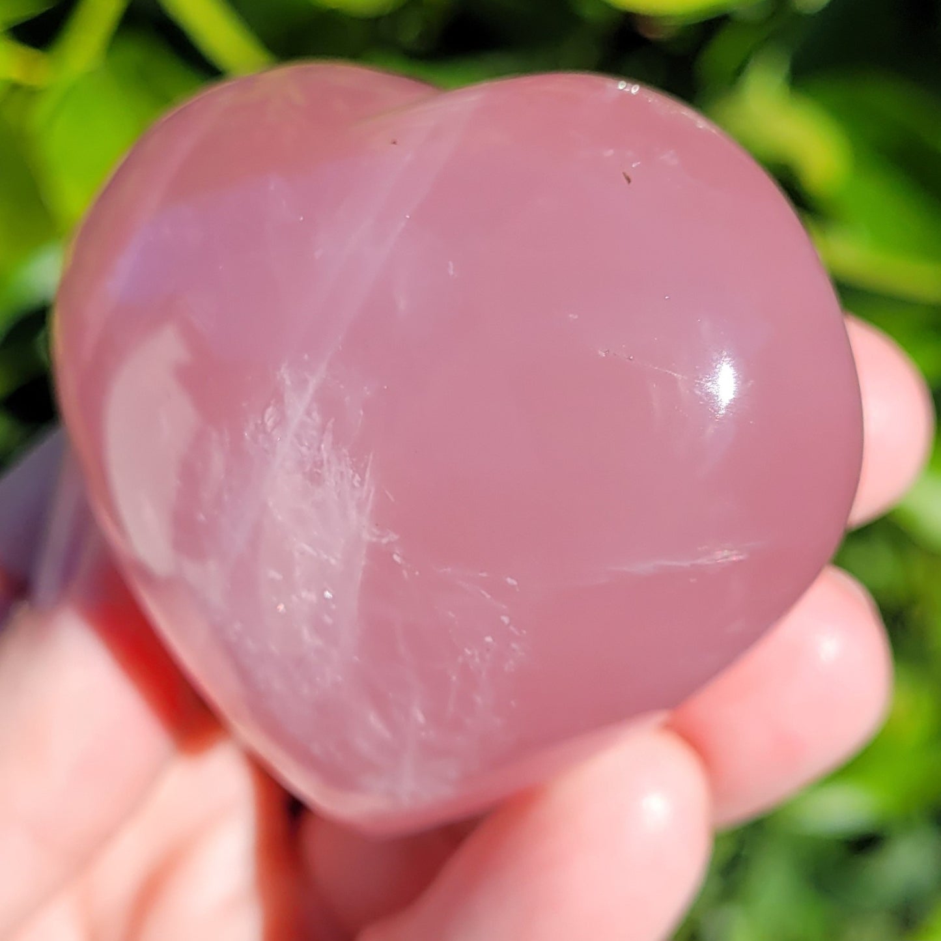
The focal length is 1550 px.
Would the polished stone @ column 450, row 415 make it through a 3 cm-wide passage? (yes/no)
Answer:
No.
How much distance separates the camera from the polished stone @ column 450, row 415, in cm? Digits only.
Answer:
9.8
